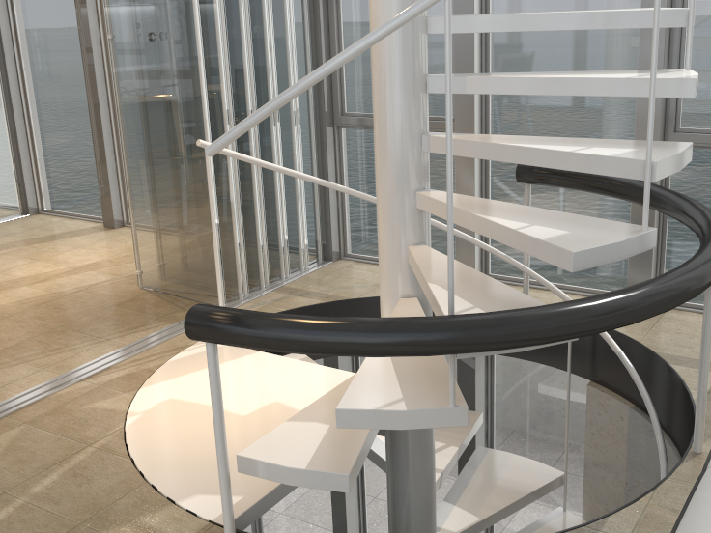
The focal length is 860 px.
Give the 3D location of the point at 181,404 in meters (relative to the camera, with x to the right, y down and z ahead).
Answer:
(-0.67, 0.53, 3.32)

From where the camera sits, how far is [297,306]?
14.1ft

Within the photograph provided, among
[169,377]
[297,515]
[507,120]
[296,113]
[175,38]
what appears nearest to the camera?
[169,377]

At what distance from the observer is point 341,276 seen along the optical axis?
4741 millimetres

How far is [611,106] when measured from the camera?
3970 mm

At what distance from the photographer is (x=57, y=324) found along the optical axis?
4.21 metres

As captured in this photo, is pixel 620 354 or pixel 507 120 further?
pixel 507 120

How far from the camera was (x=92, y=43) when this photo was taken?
5.61 metres

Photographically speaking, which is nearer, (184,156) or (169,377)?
(169,377)

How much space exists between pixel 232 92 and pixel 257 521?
11.2 ft

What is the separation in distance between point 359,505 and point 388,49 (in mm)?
3555

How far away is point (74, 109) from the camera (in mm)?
6039

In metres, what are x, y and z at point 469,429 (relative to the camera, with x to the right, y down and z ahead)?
(0.56, 0.81, 4.25)

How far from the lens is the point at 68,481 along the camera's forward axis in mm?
2820

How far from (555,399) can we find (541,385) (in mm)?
105

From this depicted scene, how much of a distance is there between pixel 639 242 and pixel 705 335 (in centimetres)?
48

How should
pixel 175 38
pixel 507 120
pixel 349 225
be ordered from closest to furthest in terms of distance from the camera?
pixel 175 38 → pixel 507 120 → pixel 349 225

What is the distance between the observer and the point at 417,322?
2109 mm

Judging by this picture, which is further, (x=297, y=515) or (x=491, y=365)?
(x=297, y=515)

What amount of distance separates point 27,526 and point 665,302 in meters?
1.95

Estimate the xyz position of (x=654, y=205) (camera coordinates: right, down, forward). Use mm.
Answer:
(1198, -246, 3386)

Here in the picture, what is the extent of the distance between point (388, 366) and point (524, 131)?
206 cm

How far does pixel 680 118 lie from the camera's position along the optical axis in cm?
381
